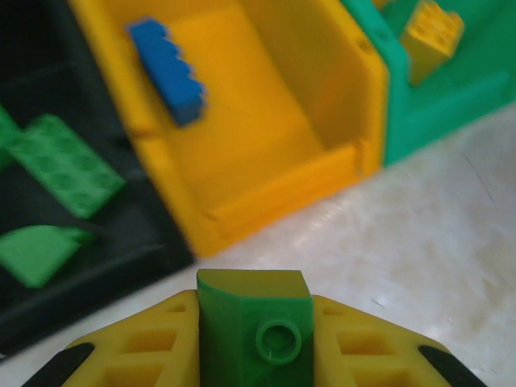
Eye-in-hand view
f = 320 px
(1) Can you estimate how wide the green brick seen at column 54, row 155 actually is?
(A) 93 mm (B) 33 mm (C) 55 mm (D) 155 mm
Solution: B
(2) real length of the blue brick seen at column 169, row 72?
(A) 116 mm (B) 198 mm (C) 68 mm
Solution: C
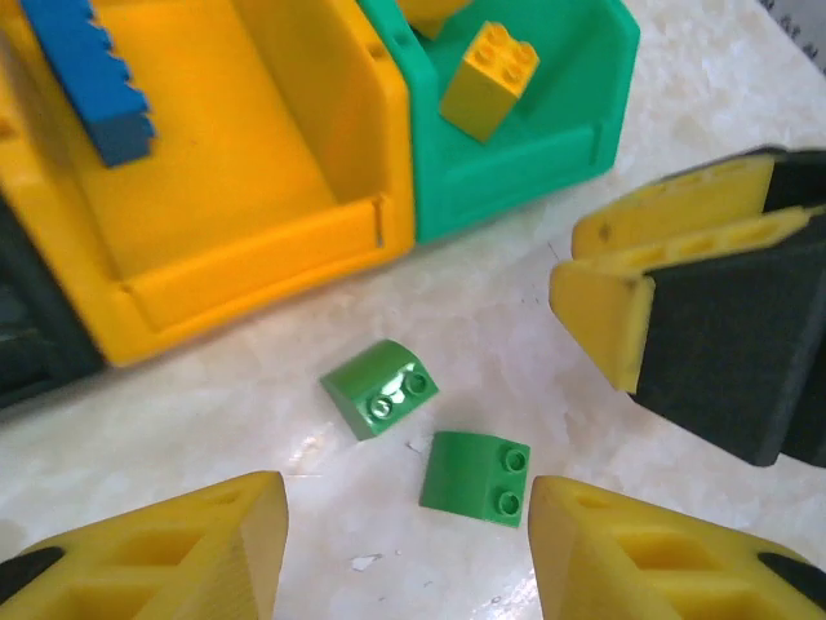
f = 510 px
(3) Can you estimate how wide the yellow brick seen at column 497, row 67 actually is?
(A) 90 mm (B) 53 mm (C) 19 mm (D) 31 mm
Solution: D
